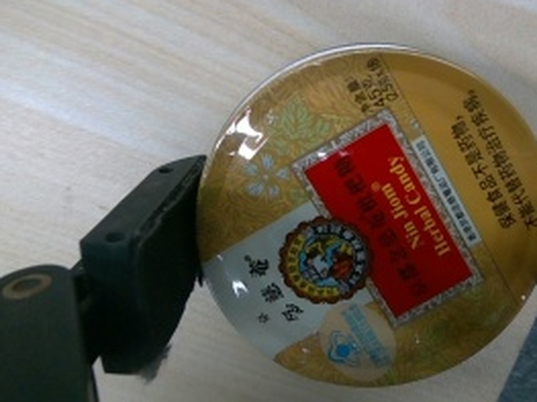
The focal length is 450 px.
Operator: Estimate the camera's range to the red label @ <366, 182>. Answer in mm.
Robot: 73
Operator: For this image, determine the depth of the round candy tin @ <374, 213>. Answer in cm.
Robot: 7.4
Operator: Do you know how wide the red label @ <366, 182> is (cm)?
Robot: 1.3
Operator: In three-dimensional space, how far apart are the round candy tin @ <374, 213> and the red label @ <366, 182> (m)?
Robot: 0.005
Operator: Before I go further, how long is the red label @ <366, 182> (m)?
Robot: 0.031
